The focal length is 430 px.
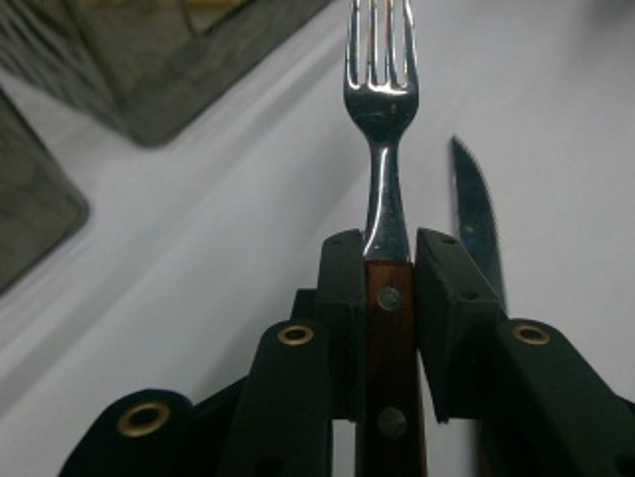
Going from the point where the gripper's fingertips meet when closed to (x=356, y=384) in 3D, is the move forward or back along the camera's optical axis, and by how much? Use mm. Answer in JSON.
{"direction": "back", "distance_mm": 34}

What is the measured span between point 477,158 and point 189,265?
12.2 cm

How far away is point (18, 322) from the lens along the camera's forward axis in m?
0.144

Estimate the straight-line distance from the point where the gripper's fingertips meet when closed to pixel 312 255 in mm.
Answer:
46

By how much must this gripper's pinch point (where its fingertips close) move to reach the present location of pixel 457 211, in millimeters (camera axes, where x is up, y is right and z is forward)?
(18, 36, 51)

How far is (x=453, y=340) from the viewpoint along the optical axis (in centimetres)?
7.5

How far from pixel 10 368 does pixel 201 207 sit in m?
0.076

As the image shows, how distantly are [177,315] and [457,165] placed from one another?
0.398ft

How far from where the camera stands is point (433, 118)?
189mm

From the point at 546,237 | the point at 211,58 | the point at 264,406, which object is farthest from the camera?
the point at 211,58

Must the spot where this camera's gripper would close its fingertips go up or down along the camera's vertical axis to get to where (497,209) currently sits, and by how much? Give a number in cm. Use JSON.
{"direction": "up", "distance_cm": 1.9}

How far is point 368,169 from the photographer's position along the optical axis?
17.4cm

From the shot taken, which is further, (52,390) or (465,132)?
(465,132)

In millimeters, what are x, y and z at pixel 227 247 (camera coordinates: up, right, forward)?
(-3, -32, 157)

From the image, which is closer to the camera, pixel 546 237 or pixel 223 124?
pixel 546 237

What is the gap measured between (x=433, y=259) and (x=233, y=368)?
0.252ft

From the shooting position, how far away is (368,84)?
0.114 metres

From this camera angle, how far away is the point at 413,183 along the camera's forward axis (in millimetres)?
171

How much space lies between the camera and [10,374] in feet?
0.445

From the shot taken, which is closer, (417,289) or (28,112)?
(417,289)

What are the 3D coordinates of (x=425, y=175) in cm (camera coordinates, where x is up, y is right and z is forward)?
(2.5, 4.4, 17.3)

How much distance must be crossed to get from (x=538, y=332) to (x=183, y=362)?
0.105 meters

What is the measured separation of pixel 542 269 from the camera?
5.92 inches

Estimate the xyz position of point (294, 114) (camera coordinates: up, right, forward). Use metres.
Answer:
(0.055, -0.010, 0.190)

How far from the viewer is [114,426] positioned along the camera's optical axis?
2.24 inches

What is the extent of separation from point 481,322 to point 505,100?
0.513ft

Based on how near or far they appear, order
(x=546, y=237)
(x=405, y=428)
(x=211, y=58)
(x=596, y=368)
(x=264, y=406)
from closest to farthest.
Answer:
(x=264, y=406) < (x=405, y=428) < (x=596, y=368) < (x=546, y=237) < (x=211, y=58)
